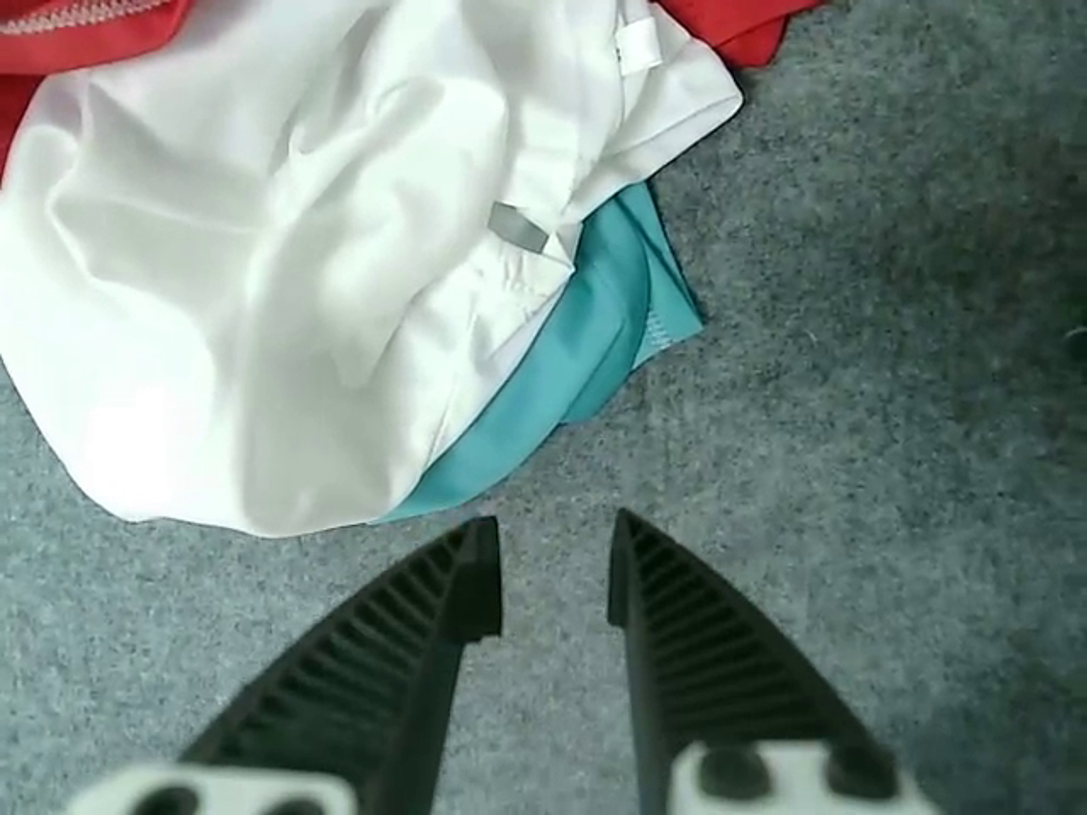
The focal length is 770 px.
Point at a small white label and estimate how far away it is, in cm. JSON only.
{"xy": [636, 41], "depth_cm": 22.7}
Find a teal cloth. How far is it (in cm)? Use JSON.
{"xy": [624, 306], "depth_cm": 24.6}
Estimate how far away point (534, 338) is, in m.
0.24
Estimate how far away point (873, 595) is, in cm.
24.9
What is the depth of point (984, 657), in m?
0.24
